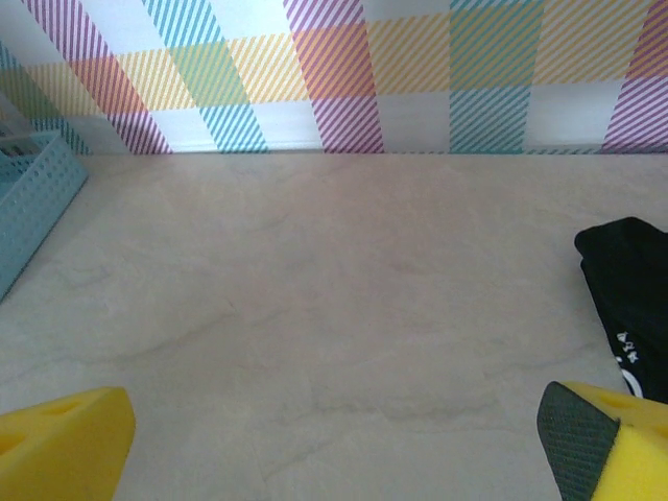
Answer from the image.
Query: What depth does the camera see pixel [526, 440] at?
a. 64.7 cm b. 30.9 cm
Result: b
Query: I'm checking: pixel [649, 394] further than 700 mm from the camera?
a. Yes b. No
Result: b
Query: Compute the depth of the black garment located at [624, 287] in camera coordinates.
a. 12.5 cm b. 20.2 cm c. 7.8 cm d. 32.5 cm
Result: d
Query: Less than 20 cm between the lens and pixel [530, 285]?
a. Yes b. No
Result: b
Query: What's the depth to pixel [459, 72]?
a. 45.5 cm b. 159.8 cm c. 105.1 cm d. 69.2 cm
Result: a
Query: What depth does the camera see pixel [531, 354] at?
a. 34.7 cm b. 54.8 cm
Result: a
